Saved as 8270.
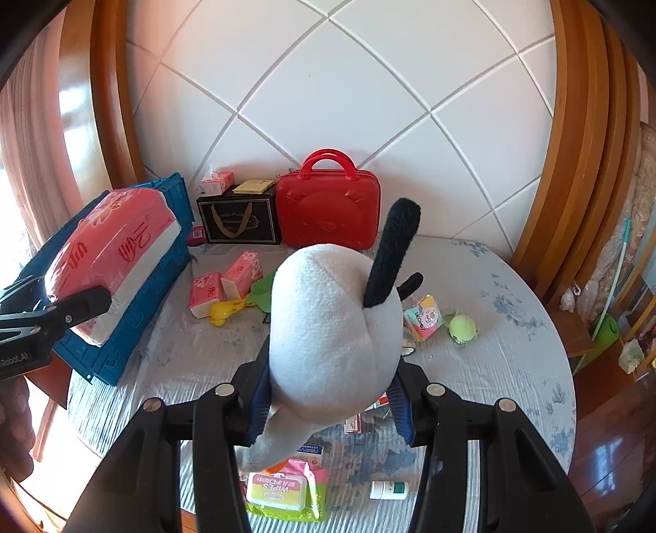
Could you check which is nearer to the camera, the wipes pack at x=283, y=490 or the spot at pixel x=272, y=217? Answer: wipes pack at x=283, y=490
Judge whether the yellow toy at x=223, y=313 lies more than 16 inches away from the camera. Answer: yes
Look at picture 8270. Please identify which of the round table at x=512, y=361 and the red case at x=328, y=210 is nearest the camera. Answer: round table
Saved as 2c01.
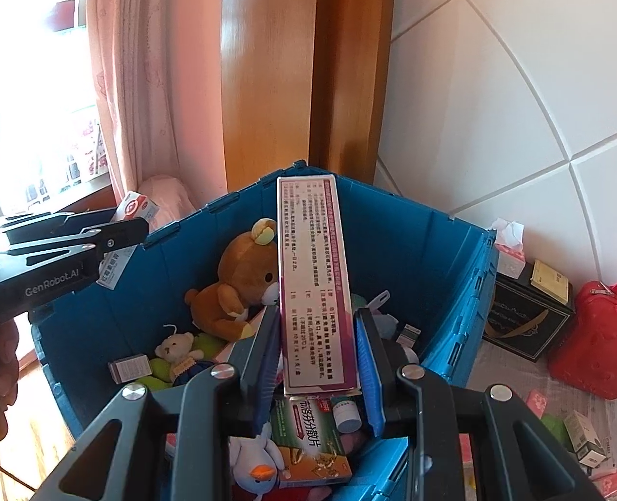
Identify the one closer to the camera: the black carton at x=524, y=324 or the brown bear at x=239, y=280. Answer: brown bear
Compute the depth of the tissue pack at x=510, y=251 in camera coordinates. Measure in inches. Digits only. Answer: 19.3
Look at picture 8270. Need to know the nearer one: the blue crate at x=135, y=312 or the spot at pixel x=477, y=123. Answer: blue crate at x=135, y=312
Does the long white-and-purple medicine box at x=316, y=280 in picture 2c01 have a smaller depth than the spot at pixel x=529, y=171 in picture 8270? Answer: yes
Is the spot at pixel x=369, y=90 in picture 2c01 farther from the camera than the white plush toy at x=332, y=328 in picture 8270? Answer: yes
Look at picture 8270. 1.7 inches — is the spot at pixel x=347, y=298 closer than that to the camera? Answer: no
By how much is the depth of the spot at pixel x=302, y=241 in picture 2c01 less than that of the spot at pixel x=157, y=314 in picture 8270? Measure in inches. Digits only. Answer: 17.9
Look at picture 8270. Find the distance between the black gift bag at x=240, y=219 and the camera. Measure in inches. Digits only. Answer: 30.3
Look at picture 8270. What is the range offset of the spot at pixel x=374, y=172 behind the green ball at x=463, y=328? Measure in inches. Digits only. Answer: 9.8
